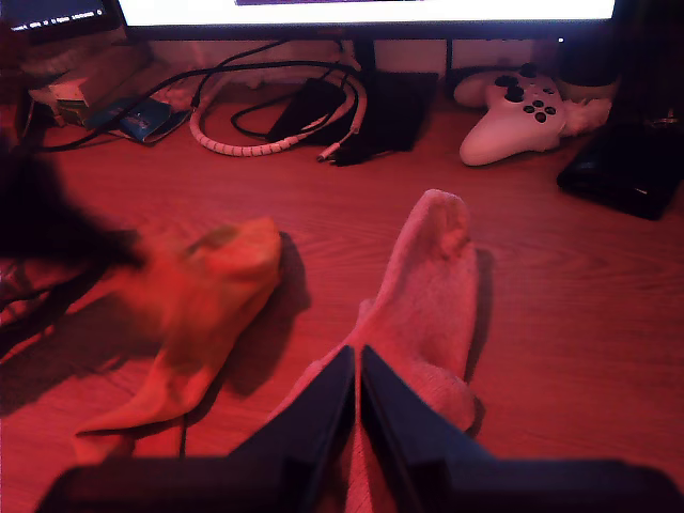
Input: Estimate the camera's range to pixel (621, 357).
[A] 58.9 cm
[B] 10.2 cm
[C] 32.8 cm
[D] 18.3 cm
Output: C
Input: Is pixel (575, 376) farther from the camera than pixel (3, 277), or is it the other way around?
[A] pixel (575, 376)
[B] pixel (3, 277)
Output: B
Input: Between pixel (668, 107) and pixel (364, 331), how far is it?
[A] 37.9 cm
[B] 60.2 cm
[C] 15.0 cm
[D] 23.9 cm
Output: A
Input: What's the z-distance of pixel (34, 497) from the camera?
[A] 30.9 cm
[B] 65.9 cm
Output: A
